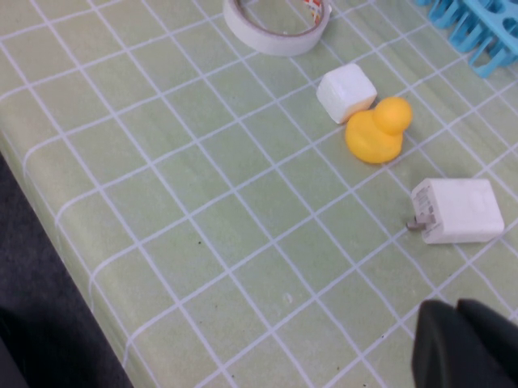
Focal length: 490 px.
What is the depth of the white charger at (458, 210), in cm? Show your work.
Real span ≈ 5.0 cm
Endpoints: (458, 179), (458, 242)
Span in the image = 242 - 179 = 63 px
Depth = focal length * real span / span in the image = 490 * 5.0 / 63 = 38.9 cm
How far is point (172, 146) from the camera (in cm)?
37.3
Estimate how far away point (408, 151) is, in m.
0.425
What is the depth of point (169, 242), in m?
0.339
